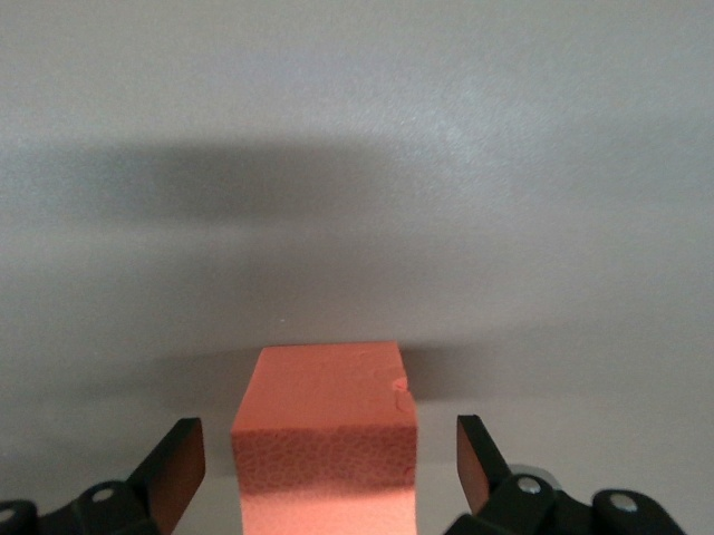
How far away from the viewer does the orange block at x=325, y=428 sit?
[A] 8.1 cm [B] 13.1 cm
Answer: B
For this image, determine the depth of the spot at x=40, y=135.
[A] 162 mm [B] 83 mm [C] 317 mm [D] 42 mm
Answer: A
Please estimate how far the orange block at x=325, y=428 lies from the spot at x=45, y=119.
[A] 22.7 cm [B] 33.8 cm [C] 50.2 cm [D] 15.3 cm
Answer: D
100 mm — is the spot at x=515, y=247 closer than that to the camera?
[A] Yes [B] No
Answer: B
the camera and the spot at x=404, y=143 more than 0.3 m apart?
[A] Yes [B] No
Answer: B
